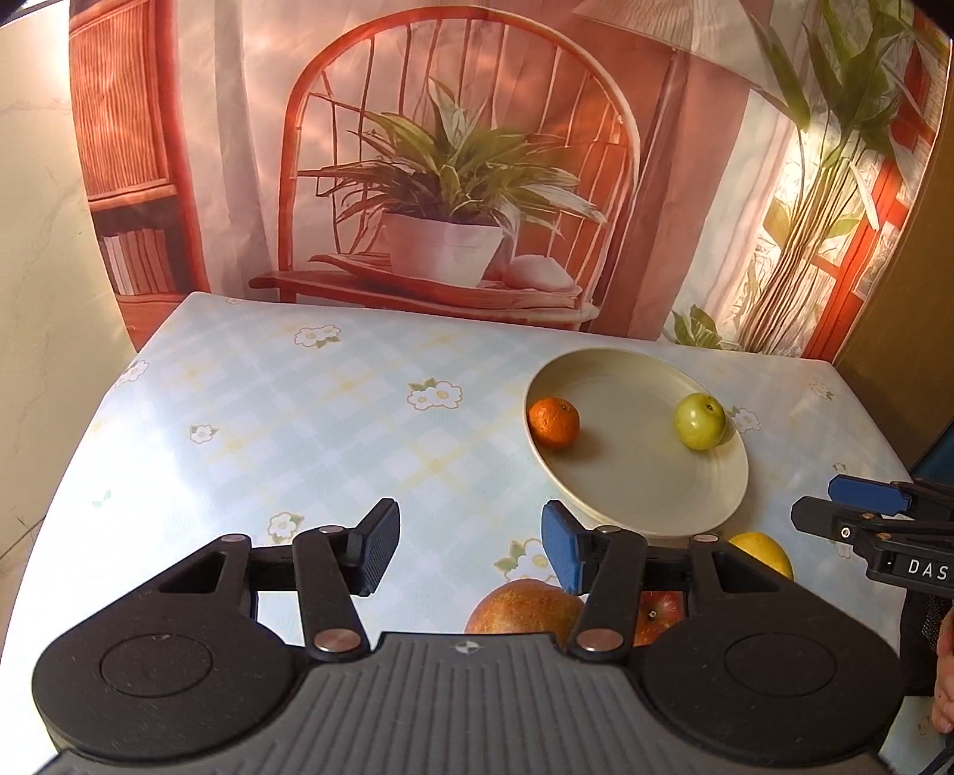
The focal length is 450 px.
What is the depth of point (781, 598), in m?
0.060
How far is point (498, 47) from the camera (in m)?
0.336
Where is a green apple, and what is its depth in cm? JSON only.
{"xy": [700, 415], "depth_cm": 32.5}
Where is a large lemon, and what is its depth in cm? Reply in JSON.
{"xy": [763, 547], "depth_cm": 22.7}
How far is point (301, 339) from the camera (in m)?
0.403
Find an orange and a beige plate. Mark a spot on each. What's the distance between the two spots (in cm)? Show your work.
Orange: pixel (554, 418), depth ≈ 31.2 cm
Beige plate: pixel (627, 469), depth ≈ 32.5 cm
Offset across the image ≈ 7.3 cm
Depth offset = 32.5 − 31.2 = 1.3 cm
Distance = √(offset across the image² + depth offset²) = √(7.3² + 1.3²) = 7.4 cm
